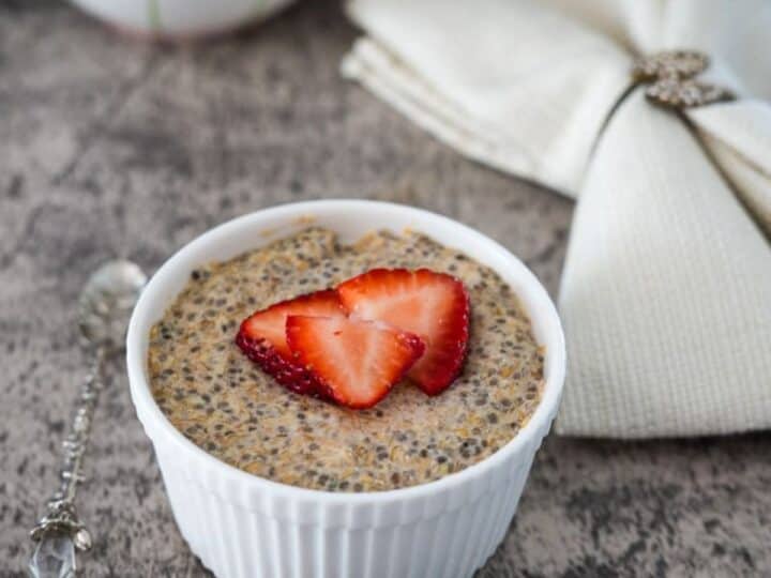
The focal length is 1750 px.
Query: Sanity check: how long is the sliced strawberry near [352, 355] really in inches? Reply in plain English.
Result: It measures roughly 1.0 in.
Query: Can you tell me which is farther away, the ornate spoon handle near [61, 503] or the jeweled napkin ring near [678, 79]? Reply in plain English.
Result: The jeweled napkin ring, by depth.
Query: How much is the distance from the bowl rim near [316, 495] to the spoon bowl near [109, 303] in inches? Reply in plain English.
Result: roughly 4.7 in
